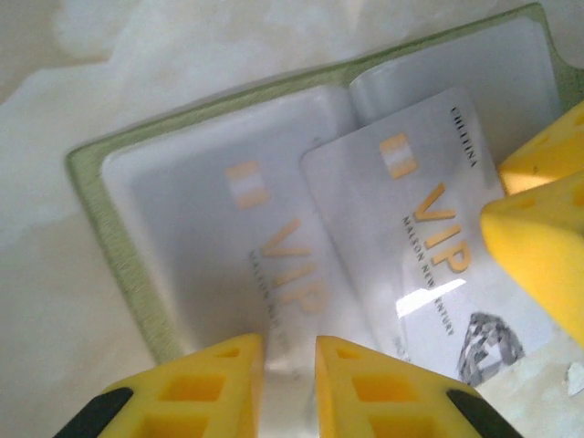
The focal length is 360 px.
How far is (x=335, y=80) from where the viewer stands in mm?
105

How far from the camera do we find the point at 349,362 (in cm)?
7.4

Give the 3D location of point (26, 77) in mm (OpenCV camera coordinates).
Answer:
(-62, -35, 85)

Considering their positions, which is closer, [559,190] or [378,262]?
[559,190]

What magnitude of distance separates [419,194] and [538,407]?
10.0cm

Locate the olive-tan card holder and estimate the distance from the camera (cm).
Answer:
(109, 228), 9.1 cm

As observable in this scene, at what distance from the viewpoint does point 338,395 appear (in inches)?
2.46

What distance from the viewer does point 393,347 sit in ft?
0.34

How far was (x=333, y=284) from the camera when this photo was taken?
0.321 ft

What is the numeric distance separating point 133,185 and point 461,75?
105 mm

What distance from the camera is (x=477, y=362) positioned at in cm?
10.8

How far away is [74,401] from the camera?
3.54 inches

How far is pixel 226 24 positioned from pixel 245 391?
91 millimetres

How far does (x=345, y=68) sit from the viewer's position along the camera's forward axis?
106 mm

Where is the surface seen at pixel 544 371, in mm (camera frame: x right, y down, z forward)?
(97, 56, 133)

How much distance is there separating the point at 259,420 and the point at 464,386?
53 mm
